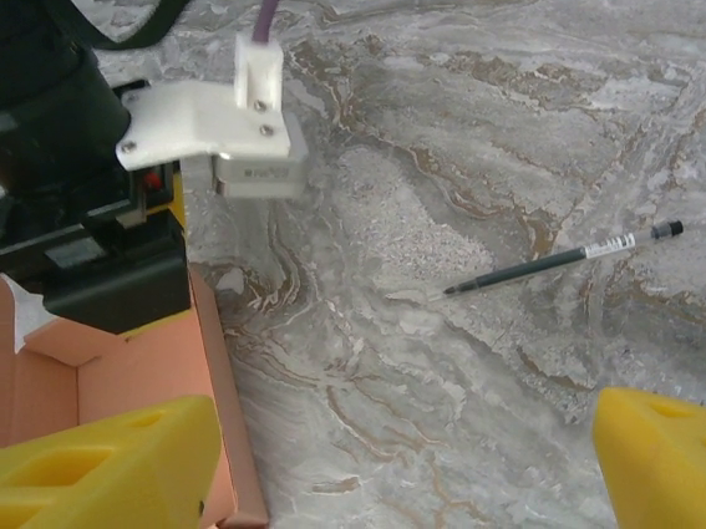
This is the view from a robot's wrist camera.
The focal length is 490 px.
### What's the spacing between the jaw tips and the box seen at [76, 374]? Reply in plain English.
The gap is 30.7 cm.

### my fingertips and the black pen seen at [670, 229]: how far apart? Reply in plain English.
It measures 21.9 cm.

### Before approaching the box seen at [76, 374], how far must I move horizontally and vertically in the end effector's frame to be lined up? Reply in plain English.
Shift 20.9 cm left and 14.4 cm down.

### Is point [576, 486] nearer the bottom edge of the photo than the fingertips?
Yes.

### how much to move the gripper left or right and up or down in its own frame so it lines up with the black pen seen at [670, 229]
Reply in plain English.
Go 14.3 cm right and 3.7 cm down.

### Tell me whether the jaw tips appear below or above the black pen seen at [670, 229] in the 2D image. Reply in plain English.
In the 2D image, the jaw tips are below the black pen seen at [670, 229].

